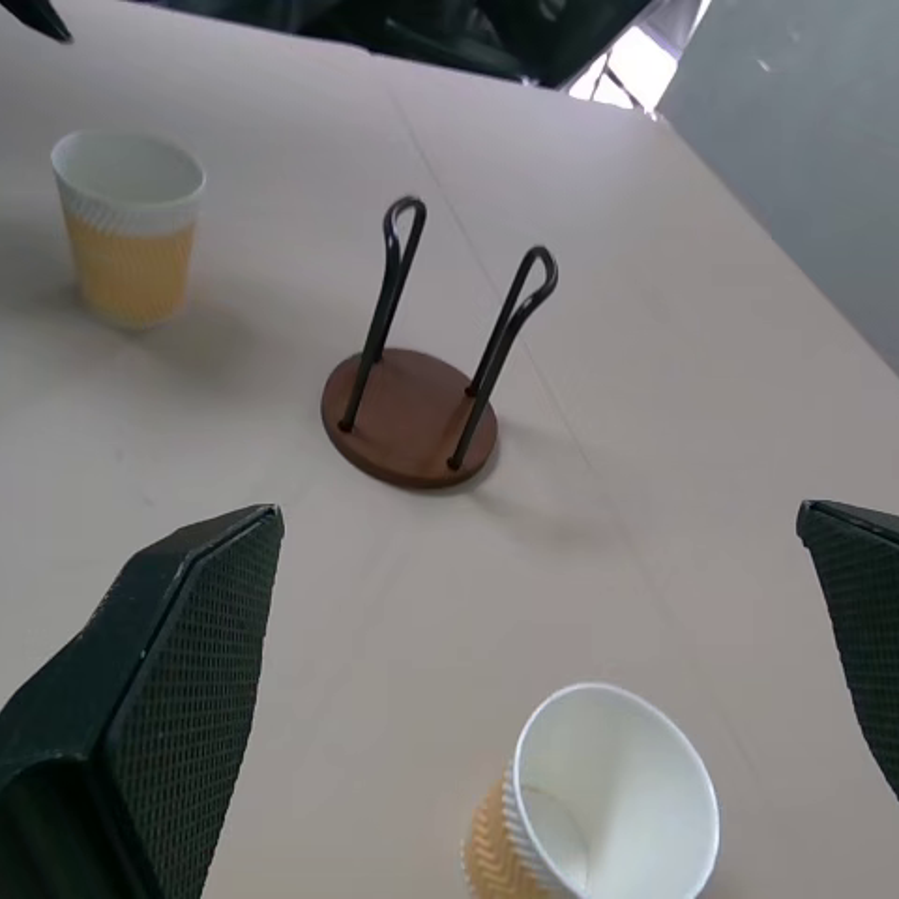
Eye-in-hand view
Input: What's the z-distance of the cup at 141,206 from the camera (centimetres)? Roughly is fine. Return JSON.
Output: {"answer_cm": 36}
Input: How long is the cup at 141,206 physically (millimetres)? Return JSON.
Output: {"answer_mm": 98}
